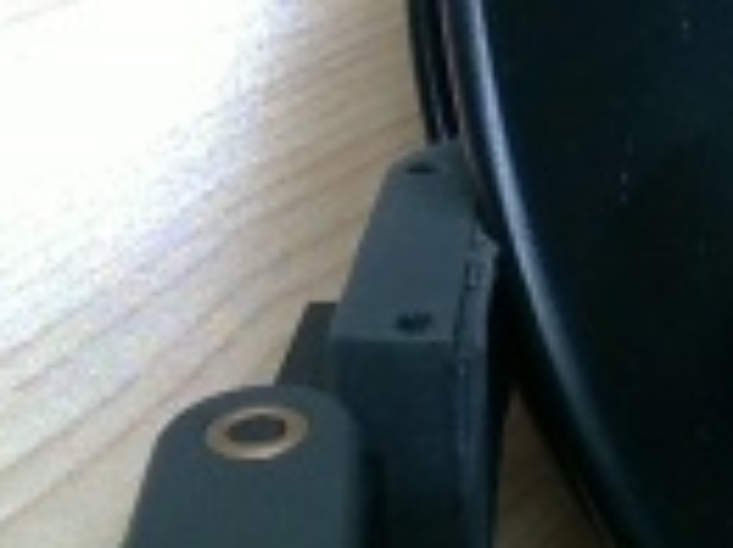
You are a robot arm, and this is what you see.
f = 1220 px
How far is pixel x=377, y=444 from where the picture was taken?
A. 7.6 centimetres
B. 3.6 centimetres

A

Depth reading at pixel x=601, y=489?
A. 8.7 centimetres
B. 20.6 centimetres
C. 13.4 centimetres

A

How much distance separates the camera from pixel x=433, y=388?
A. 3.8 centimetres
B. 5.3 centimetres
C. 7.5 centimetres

C

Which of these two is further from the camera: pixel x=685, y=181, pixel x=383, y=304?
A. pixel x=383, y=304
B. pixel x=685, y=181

B

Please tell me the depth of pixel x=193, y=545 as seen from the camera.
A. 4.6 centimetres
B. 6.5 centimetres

B

